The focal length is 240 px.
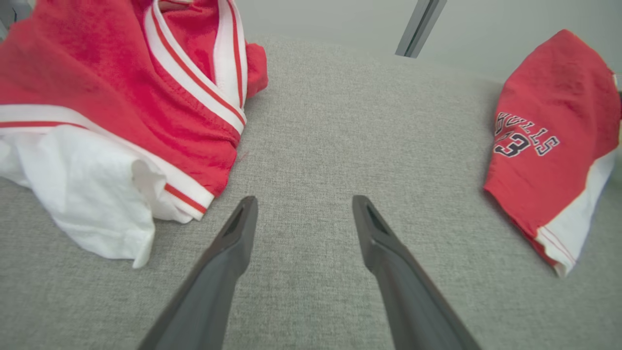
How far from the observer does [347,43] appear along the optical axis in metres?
0.62

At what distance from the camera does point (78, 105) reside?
12.4 cm

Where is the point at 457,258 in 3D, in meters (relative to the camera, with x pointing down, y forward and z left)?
(0.047, 0.152, -0.094)

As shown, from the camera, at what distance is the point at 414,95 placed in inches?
10.27

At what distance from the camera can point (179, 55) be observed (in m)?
0.14

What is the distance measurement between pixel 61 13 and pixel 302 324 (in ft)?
0.67

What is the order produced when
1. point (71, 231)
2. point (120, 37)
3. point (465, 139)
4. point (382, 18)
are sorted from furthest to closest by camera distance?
point (382, 18), point (465, 139), point (120, 37), point (71, 231)

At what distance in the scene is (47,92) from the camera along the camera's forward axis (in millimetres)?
123

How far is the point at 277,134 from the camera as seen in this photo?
0.614 ft

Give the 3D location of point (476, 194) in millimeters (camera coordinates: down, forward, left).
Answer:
(6, 184, -130)

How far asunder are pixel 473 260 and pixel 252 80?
196mm

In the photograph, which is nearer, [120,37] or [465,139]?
[120,37]

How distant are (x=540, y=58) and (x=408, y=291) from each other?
0.33m

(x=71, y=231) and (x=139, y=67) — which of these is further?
(x=139, y=67)

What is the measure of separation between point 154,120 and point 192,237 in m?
0.07

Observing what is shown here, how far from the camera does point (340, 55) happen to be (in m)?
0.30

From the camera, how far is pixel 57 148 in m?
0.11

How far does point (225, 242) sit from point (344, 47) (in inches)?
13.16

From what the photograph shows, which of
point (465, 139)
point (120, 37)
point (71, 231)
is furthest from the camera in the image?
point (465, 139)

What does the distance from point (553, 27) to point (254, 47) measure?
83.0cm

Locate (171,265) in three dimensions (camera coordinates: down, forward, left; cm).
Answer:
(4.2, 12.4, 7.4)

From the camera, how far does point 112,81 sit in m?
0.13
